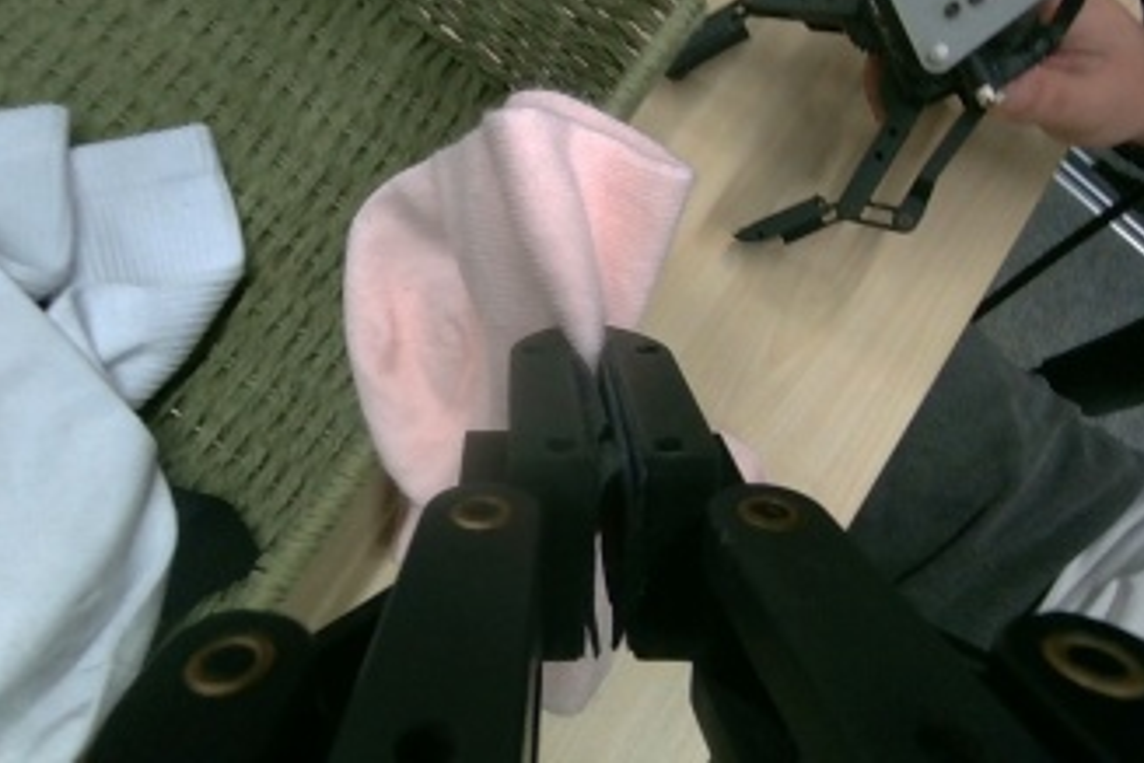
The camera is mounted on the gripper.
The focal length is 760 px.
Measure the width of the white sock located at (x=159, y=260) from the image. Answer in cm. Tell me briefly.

About 5.5 cm.

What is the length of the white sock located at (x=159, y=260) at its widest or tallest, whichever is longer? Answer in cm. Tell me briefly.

About 10.1 cm, I think.

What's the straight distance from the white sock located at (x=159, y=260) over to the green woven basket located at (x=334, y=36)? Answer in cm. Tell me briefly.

approx 11.8 cm

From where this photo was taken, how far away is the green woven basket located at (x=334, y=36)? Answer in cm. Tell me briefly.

About 31.4 cm.

